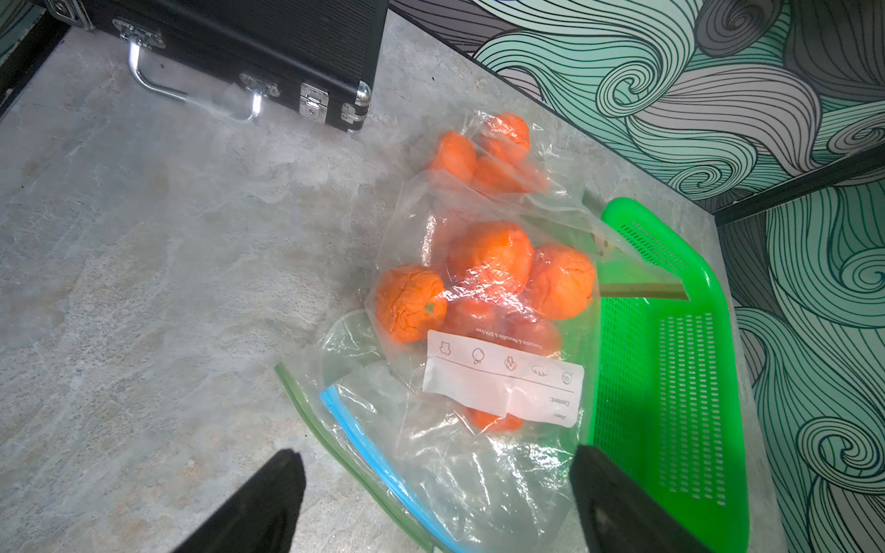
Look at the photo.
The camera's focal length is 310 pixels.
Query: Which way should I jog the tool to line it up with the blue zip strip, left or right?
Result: left
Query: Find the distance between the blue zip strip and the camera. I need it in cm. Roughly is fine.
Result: 25
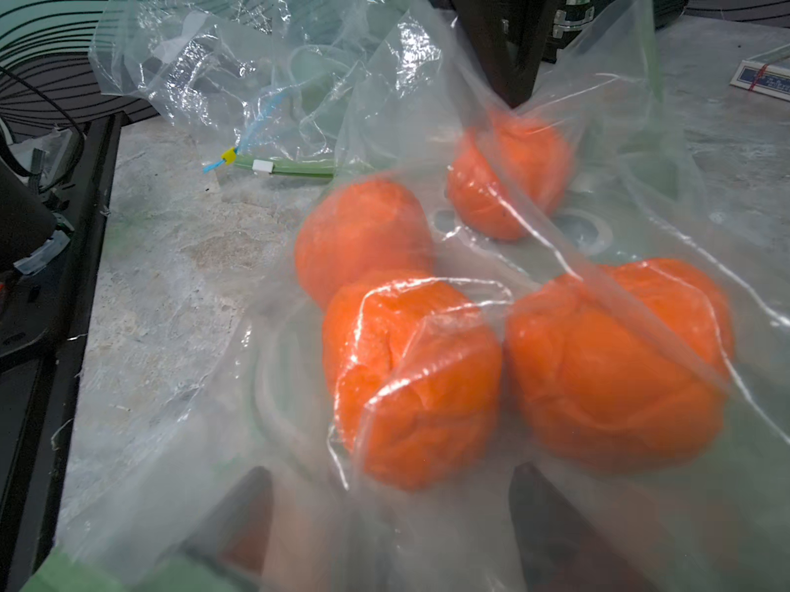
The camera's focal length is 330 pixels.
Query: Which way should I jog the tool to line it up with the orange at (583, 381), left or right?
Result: right
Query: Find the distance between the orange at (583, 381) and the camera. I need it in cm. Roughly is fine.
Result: 10
